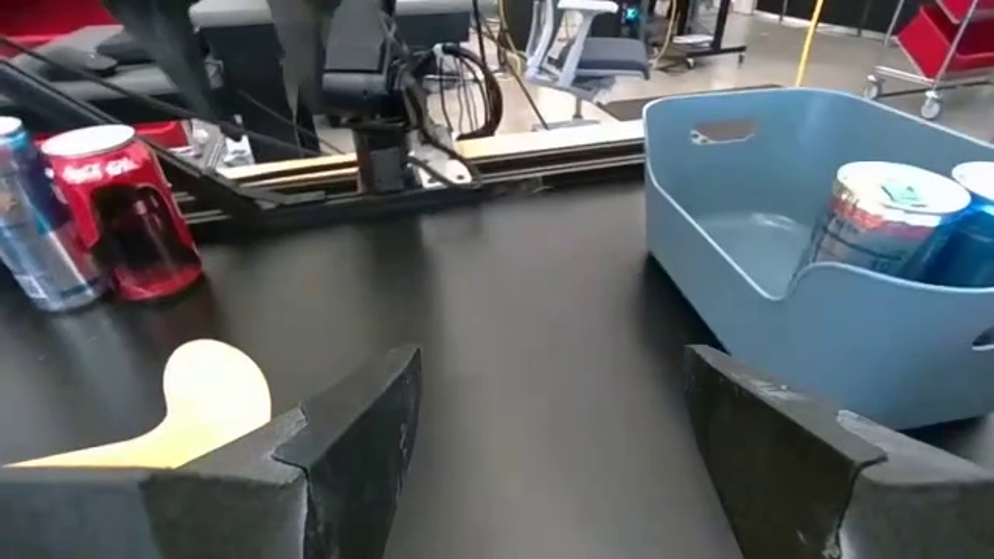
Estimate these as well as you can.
Question: Which way should I jog the tool to line it up with the blue bin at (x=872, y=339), left or right? Return JSON.
Answer: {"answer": "right"}

Question: How far to the left or right of where the gripper is pointing is the blue can at (x=965, y=263) in centimetres? Return JSON. Positive means right.
Answer: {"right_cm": 20.4}

Question: does the tool need to go right to center on the red soda can at (x=112, y=185)
Return JSON.
Answer: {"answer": false}

Question: How deep is the red soda can at (x=112, y=185) relative to the fingertips, in the gripper's pointing direction in centimetres? Return JSON.
Answer: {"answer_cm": 25.0}

